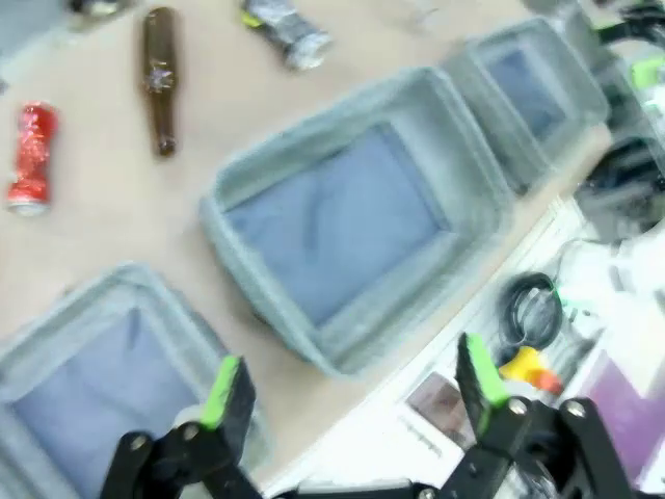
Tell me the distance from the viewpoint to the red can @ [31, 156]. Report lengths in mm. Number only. 296
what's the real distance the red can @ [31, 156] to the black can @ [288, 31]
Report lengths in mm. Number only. 328
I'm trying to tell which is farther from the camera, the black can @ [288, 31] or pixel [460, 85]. pixel [460, 85]
